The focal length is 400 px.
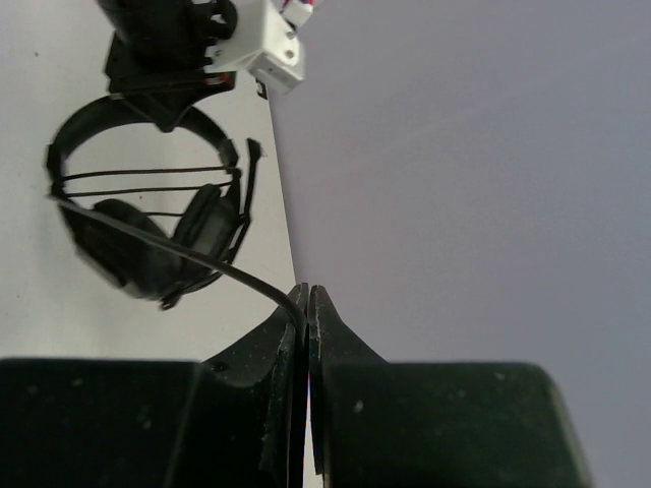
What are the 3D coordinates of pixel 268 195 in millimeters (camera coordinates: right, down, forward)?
(-127, -119, 874)

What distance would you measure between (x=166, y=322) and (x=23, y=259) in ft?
0.659

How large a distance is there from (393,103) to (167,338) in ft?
1.941

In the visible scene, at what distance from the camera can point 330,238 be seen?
849mm

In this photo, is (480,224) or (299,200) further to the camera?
(299,200)

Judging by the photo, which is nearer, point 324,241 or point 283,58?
point 283,58

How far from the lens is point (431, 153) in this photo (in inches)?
28.80

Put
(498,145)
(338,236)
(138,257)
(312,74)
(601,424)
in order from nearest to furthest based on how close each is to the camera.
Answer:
1. (138,257)
2. (601,424)
3. (498,145)
4. (338,236)
5. (312,74)

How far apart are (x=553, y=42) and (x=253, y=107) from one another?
0.605m

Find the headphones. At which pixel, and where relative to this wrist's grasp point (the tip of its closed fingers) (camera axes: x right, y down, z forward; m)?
(151,266), offset (-0.125, -0.004, 0.149)

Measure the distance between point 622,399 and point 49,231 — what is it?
80.1cm

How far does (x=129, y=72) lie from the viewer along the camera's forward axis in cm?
30.2

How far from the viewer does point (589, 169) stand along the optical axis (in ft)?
1.941

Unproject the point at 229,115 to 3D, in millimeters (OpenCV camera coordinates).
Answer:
(-205, -285, 842)

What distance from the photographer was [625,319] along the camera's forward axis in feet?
1.815

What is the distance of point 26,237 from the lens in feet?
1.575

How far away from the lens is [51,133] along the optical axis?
0.536 m

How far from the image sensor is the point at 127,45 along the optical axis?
0.946 ft
